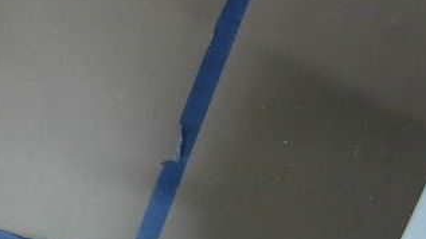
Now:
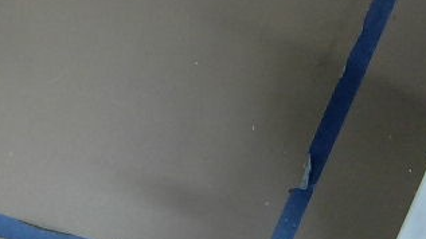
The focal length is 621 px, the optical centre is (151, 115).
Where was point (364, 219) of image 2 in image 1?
[241, 192]
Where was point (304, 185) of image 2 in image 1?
[176, 158]
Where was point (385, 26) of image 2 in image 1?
out of view
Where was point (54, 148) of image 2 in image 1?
out of view
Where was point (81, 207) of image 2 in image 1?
out of view
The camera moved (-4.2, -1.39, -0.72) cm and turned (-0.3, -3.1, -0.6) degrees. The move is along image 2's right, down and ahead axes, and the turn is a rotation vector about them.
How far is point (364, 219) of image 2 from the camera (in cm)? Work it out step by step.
In image 1: (241, 192)
Lens distortion: small
With the camera's turn undone = (241, 192) rotated by (0.3, 3.1, 0.6) degrees = (275, 191)
Disparity in x = 275 − 364 = -89 px
Pixels from centre = 275 − 151 = 124 px
Depth = (focal length × move right − pixels from centre × move ahead) / disparity = (621 × (-4.2) − 124 × (-0.72)) / (-89) = (-2608.2 − (-89.28)) / (-89) = -2518.92 / (-89) = 28.3 cm
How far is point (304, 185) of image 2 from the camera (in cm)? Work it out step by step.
In image 1: (176, 158)
Lens distortion: small
With the camera's turn undone = (176, 158) rotated by (0.3, 3.1, 0.6) degrees = (209, 155)
Disparity in x = 209 − 304 = -95 px
Pixels from centre = 209 − 151 = 58 px
Depth = (focal length × move right − pixels from centre × move ahead) / disparity = (621 × (-4.2) − 58 × (-0.72)) / (-95) = (-2608.2 − (-41.76)) / (-95) = -2566.44 / (-95) = 27.0 cm
